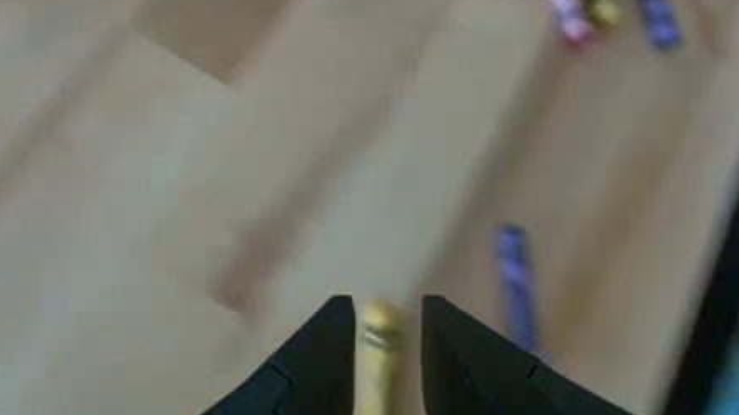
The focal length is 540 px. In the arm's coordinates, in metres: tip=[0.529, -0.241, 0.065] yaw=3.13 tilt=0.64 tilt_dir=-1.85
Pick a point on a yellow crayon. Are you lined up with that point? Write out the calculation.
Yellow crayon: pixel (379, 400)
Where the gripper would land, going straight down: (336, 342)
Gap right in the picture ≈ 0.014 m
Gap up in the picture ≈ -0.018 m
Picture right, in the arm's axes = (cos(yaw), sin(yaw)) = (cos(3.13), sin(3.13)) = (-1.000, 0.012)
Picture up, in the arm's axes = (-sin(yaw), cos(yaw)) = (-0.012, -1.000)
Move = gap right × picture right + gap up × picture up = 0.014 × (-1.000, 0.012) + (-0.018) × (-0.012, -1.000) = (-0.014, 0.018) m
Goal = tip + move = (0.529, -0.241) + (-0.014, 0.018) = (0.515, -0.223) m
Distance to move = √((-0.014)² + 0.018²) = 0.023 m
Lined up (within 0.02 m)? 0.023 ≥ 0.02, so no
